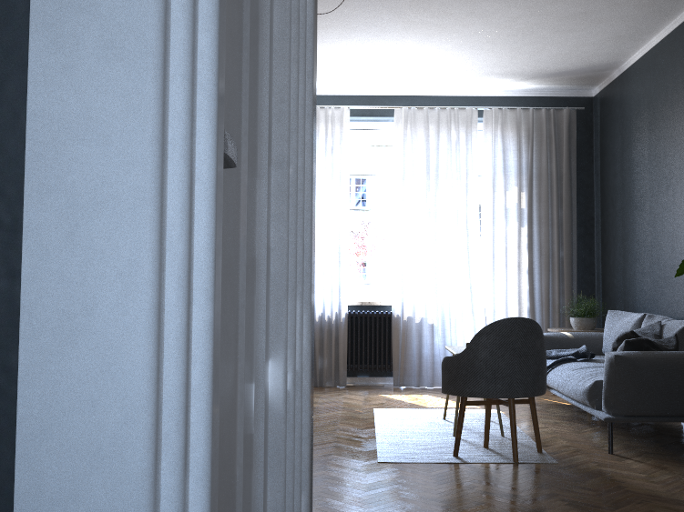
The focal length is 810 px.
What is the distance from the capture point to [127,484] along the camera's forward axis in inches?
18.3

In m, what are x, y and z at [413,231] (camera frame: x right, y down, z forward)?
(0.71, -0.24, 7.98)

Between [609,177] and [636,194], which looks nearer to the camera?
[636,194]

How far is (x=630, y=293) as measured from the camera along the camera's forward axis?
7.03 metres

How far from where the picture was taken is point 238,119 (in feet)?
3.97

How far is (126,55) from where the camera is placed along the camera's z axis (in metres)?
0.47

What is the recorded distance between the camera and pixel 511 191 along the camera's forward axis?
7940 mm

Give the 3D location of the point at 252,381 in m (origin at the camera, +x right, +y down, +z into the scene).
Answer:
(-0.15, 0.20, 1.33)

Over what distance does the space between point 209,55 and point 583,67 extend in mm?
7343

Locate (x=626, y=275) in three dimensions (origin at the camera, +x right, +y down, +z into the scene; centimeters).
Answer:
(254, 17, 715)

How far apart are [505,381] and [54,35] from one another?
4245mm

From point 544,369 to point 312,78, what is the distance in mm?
3547

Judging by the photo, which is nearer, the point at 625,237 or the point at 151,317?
the point at 151,317

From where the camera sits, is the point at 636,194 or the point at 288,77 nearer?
the point at 288,77

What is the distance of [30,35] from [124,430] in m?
0.24

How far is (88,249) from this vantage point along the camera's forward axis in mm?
471

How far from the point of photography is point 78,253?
1.55ft

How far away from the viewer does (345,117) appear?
804 centimetres

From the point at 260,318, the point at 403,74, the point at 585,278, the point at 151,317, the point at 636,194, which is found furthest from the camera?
the point at 585,278

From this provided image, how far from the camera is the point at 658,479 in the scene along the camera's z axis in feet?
13.4

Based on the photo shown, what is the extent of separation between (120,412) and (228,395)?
2.26 ft

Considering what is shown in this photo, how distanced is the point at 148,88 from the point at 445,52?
21.9 ft

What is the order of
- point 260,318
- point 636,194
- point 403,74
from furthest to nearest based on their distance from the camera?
point 403,74, point 636,194, point 260,318
